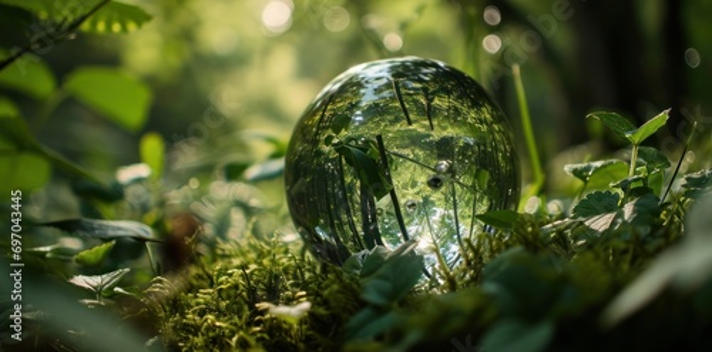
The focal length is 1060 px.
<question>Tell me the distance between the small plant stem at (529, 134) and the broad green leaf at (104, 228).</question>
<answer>179 mm.</answer>
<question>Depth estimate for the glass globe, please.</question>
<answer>340 mm.</answer>
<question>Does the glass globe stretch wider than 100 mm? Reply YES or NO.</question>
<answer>NO.</answer>
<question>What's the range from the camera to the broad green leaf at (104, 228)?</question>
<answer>366 mm.</answer>
